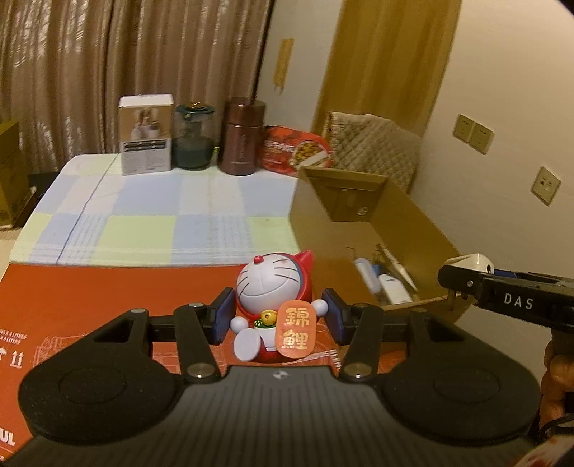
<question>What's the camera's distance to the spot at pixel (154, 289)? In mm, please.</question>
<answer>approx. 371 mm</answer>
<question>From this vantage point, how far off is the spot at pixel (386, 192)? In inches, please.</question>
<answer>approx. 22 in</answer>
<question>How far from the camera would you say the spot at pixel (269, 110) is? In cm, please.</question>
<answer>approx. 119 cm</answer>
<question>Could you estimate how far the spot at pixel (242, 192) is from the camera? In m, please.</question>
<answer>approx. 0.64 m</answer>
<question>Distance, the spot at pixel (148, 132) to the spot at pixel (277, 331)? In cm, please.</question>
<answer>approx. 61 cm</answer>
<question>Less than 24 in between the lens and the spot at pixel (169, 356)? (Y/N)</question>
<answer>Y</answer>
